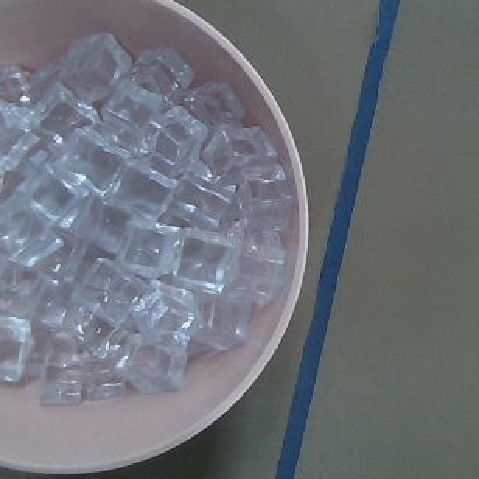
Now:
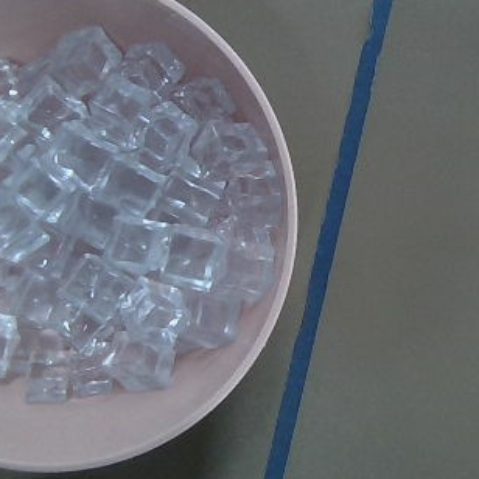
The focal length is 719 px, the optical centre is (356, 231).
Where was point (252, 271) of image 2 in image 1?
[263, 273]
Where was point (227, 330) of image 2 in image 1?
[239, 332]
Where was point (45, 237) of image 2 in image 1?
[59, 241]
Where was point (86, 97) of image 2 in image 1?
[97, 103]
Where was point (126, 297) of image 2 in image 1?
[139, 301]
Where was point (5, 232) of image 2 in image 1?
[19, 237]
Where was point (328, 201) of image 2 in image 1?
[337, 203]
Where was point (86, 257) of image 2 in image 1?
[99, 261]
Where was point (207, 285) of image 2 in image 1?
[219, 288]
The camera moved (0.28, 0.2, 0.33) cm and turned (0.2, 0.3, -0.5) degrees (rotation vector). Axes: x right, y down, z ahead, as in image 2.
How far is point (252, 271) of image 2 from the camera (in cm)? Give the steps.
Same point in image 1: (263, 273)
Lens distortion: small
Corrected for the turn = (263, 273) rotated by (-0.2, -0.3, 0.5) degrees = (259, 275)
Disparity in x = 259 - 252 = 7 px, too small to triangulate
Estimated depth ≈ 32.5 cm
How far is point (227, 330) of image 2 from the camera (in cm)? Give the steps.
Same point in image 1: (239, 332)
Lens distortion: small
Corrected for the turn = (239, 332) rotated by (-0.2, -0.3, 0.5) degrees = (234, 334)
Disparity in x = 234 - 227 = 7 px, too small to triangulate
Estimated depth ≈ 32.3 cm
